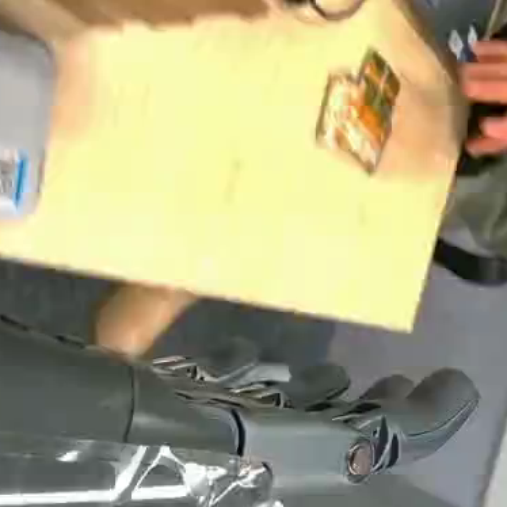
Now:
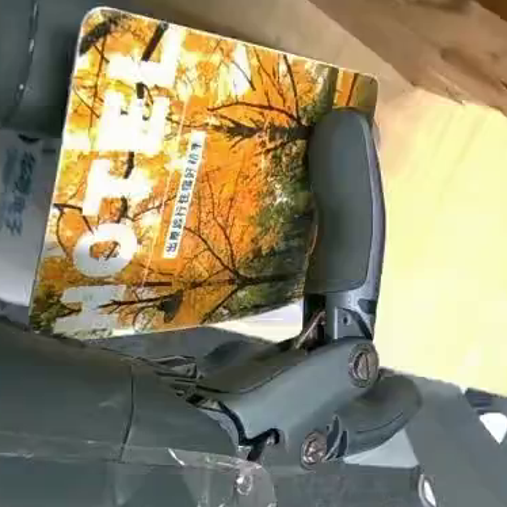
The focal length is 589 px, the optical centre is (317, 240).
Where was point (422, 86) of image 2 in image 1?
[96, 25]
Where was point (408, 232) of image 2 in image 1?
[117, 151]
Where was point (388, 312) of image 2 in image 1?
[116, 223]
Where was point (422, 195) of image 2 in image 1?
[122, 120]
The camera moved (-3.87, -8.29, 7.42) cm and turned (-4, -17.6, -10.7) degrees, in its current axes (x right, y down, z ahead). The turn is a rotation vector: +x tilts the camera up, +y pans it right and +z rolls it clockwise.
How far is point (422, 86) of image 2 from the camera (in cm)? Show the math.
Match in image 1: (96, 25)
Lens distortion: small
With the camera's turn undone = (96, 25) rotated by (4, 17.6, 10.7) degrees = (328, -30)
Parallax in y = -30 − 86 = -116 px
Pixels from centre = -30 − 240 = -270 px
Depth = (focal length × move down − pixels from centre × move ahead) ÷ parallax = (589 × (-8.29) − (-270) × 7.42) ÷ (-116) = (-4882.81 − (-2003.4)) ÷ (-116) = -2879.41 ÷ (-116) = 24.8 cm
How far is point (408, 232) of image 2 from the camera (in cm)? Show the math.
Match in image 1: (117, 151)
Lens distortion: small
With the camera's turn undone = (117, 151) rotated by (4, 17.6, 10.7) degrees = (325, 96)
Parallax in y = 96 − 232 = -136 px
Pixels from centre = 96 − 240 = -144 px
Depth = (focal length × move down − pixels from centre × move ahead) ÷ parallax = (589 × (-8.29) − (-144) × 7.42) ÷ (-136) = (-4882.81 − (-1068.48)) ÷ (-136) = -3814.33 ÷ (-136) = 28.0 cm
